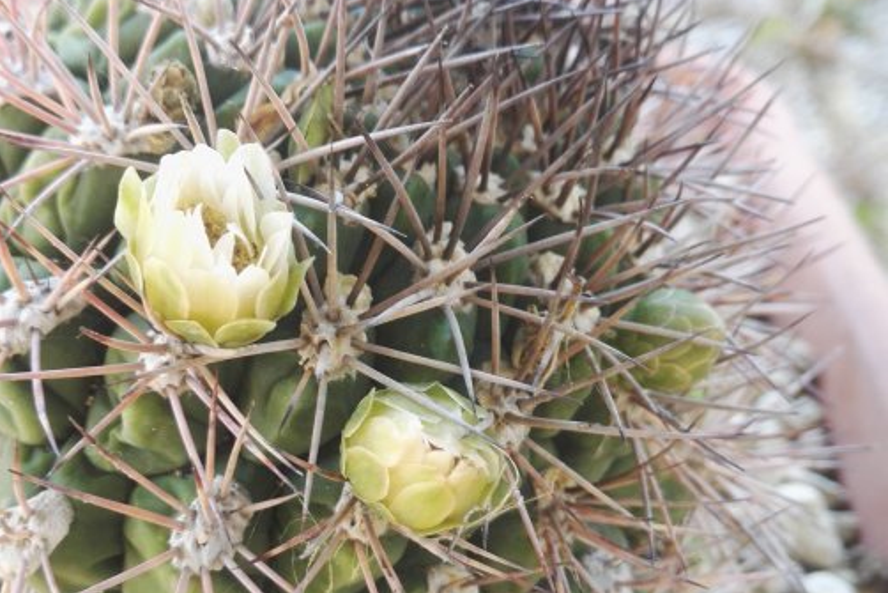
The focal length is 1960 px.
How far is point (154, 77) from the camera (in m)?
0.33
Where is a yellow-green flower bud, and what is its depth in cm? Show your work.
Location: (211, 243)
Edge pixels: (184, 151), (241, 346)
Span in pixels = √((241 - 184)² + (346 - 151)²) = 203 px
Actual span ≈ 3.0 cm
Distance from the camera = focal length × actual span / span in pixels = 1960 × 3.0 / 203 = 29.0 cm
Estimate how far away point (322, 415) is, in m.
0.30
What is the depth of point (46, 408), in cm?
32.4
